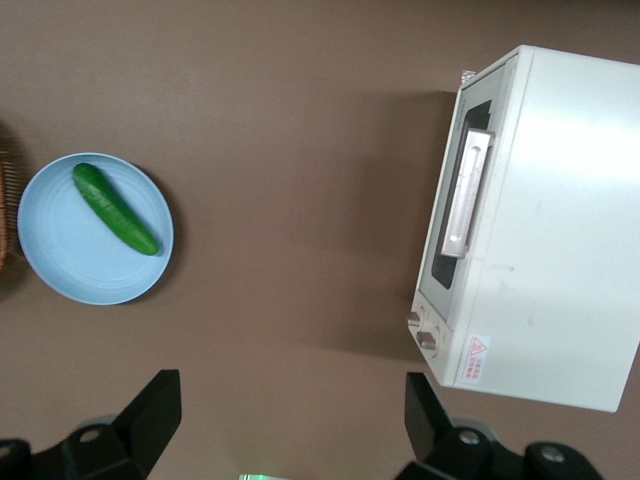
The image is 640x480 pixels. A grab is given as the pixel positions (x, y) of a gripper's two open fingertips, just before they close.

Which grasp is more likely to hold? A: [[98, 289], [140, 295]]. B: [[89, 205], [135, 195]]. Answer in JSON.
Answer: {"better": "B", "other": "too_narrow"}

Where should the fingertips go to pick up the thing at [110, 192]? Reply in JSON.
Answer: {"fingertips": [[111, 272], [127, 311]]}

